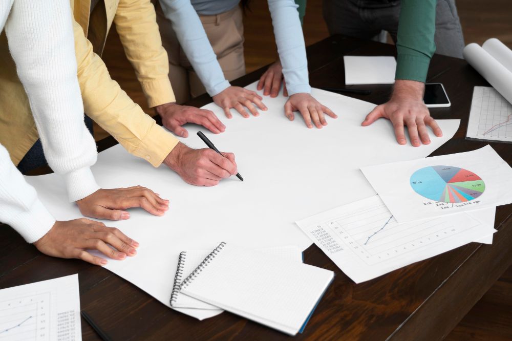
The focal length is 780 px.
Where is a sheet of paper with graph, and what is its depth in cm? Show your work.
Location: (385, 237)
Edges: (311, 238), (494, 231)
Apparent size = √((494 − 311)² + (238 − 231)²) = 183 px
Physical size ≈ 31.8 cm
Distance = focal length × physical size / apparent size = 780 × 31.8 / 183 = 135.5 cm
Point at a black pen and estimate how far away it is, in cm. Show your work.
Location: (213, 148)
Edges: (197, 131), (243, 180)
Apparent size = √((243 − 197)² + (180 − 131)²) = 67 px
Physical size ≈ 13.5 cm
Distance = focal length × physical size / apparent size = 780 × 13.5 / 67 = 157.2 cm
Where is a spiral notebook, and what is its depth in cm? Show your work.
Location: (258, 285)
Edges: (189, 275), (320, 298)
Apparent size = √((320 − 189)² + (298 − 275)²) = 133 px
Physical size ≈ 21.3 cm
Distance = focal length × physical size / apparent size = 780 × 21.3 / 133 = 124.9 cm
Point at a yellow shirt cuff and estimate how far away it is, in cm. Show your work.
Location: (156, 145)
Edges: (143, 158), (169, 132)
Apparent size = √((169 − 143)² + (158 − 132)²) = 37 px
Physical size ≈ 7.4 cm
Distance = focal length × physical size / apparent size = 780 × 7.4 / 37 = 156.0 cm
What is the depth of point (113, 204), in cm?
143.8
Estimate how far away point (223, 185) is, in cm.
152.7
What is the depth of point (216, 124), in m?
1.72
